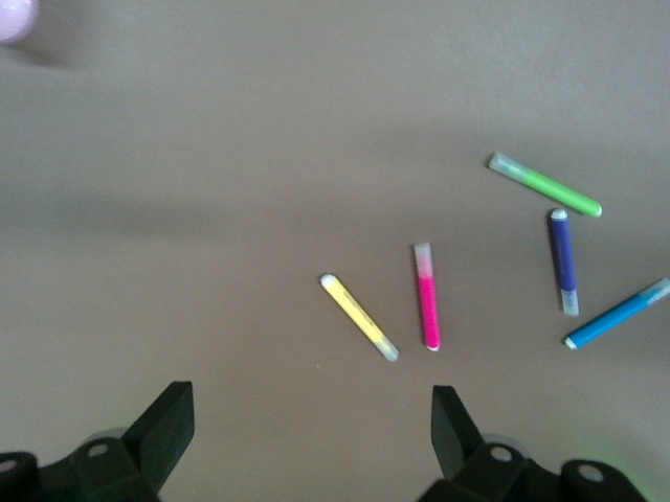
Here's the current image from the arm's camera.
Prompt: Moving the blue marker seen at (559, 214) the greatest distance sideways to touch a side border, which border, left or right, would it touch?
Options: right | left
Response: left

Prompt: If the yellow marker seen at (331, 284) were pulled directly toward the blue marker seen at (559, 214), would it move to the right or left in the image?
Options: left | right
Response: right

